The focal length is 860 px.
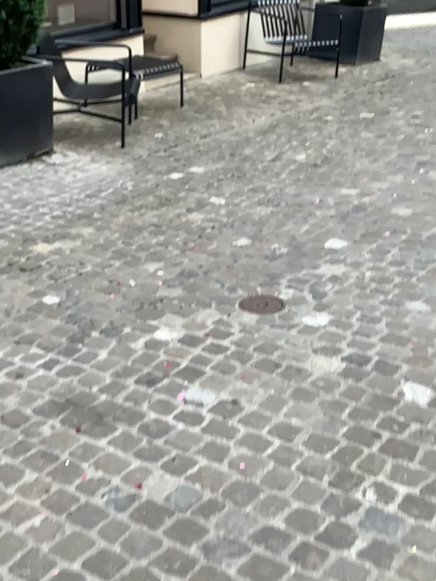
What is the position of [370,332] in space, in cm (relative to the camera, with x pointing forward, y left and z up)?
(312, -54, -15)

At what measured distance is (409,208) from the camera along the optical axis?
4430 mm

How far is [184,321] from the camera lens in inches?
129

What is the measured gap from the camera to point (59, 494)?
7.53ft

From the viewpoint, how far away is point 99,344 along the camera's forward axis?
3095 millimetres

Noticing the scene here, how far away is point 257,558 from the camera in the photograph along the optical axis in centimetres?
205

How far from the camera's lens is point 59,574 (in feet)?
6.59

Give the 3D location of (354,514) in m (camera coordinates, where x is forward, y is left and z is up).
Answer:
(2.20, -0.34, -0.56)

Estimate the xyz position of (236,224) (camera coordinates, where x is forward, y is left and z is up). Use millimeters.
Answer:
(4299, -93, 331)

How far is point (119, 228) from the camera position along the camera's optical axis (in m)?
4.32

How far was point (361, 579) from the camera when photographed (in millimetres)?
1985

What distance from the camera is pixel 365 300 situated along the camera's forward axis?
338cm
